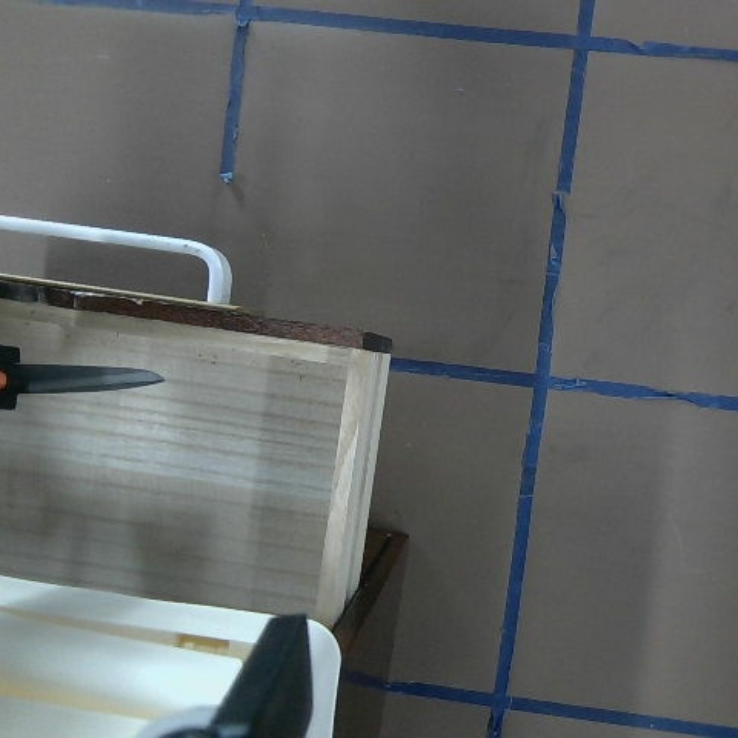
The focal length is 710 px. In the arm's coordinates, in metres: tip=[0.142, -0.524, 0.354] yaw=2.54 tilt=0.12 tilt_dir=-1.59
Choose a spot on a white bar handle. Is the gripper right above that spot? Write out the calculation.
White bar handle: at (222, 275)
Spot straight below the gripper: (520, 451)
Gap right in the image ≈ -0.152 m
Gap up in the image ≈ 0.110 m
Image right, in the arm's axes = (cos(yaw), sin(yaw)) = (cos(2.54), sin(2.54)) = (-0.824, 0.566)
Image up, in the arm's axes = (-sin(yaw), cos(yaw)) = (-0.566, -0.824)
Move = gap right · image right + gap up · image up = -0.152 · (-0.824, 0.566) + 0.110 · (-0.566, -0.824) = (0.063, -0.177) m
Target = tip + move = (0.142, -0.524) + (0.063, -0.177) = (0.205, -0.701) m
Length of the move = √(0.063² + (-0.177)²) = 0.188 m
Lined up (within 0.02 m)? 0.188 ≥ 0.02, so no
